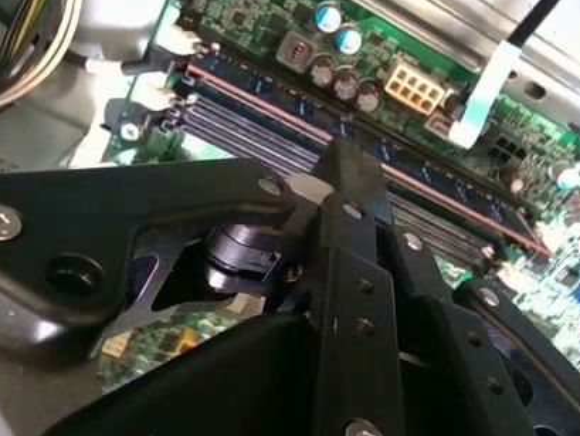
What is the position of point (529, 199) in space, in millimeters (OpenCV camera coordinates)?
(94, -7, 214)

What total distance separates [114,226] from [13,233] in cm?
1.3

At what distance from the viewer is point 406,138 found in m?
0.199

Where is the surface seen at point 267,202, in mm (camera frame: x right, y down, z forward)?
(-4, -3, 107)

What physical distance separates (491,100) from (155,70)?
0.110 m

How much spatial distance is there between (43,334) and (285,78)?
0.460 ft

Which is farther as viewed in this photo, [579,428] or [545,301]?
[545,301]

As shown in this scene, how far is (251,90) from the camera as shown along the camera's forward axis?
168 mm

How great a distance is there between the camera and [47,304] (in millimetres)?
66

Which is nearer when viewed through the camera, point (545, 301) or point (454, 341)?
point (454, 341)

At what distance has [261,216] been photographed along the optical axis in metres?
0.105

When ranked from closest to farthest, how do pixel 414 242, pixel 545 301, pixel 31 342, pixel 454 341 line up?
pixel 31 342
pixel 454 341
pixel 414 242
pixel 545 301

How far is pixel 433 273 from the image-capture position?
0.371 ft

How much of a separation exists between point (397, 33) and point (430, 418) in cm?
13.9

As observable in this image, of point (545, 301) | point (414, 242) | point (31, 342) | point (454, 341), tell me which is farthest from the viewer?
point (545, 301)

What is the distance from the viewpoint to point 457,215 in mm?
212

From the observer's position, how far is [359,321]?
8.4cm

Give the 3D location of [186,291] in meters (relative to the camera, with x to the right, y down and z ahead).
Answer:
(-0.019, 0.014, 0.106)

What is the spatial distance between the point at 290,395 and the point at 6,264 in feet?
0.126

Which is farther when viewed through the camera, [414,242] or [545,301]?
[545,301]

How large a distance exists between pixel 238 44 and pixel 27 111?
8.4cm

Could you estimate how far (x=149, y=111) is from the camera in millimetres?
191

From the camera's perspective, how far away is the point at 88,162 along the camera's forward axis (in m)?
0.211
